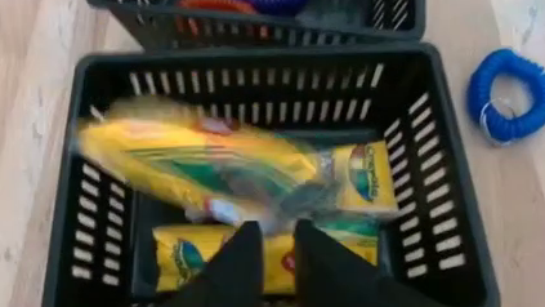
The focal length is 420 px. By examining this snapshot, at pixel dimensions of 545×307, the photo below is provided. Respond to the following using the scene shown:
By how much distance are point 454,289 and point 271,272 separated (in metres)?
0.068

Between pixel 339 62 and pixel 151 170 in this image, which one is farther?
pixel 339 62

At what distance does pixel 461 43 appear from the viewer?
254 millimetres

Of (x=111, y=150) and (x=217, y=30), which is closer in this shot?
(x=111, y=150)

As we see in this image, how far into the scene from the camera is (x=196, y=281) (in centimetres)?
7.0

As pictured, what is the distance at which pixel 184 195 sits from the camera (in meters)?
0.154

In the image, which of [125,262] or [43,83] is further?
[43,83]

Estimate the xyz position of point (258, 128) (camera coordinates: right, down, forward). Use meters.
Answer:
(-0.008, -0.013, 0.220)

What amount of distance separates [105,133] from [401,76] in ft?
0.428

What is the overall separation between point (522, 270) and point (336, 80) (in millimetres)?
123

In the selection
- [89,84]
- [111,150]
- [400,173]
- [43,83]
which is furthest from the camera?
[43,83]

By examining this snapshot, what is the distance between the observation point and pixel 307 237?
3.71 inches

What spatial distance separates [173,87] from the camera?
19.1cm

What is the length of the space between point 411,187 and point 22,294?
186mm

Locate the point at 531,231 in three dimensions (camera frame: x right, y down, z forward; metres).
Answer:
(0.124, 0.038, 0.210)

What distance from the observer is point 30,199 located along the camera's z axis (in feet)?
0.667

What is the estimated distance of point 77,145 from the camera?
159mm

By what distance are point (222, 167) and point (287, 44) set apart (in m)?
0.080

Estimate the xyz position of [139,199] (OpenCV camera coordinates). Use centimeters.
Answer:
(-6.7, 2.3, 20.4)

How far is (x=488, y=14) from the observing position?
10.40 inches

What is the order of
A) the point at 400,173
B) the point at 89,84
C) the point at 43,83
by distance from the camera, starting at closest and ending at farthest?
the point at 89,84 → the point at 400,173 → the point at 43,83

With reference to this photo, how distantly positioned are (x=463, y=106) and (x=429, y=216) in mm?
88

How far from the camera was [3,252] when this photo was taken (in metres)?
0.192
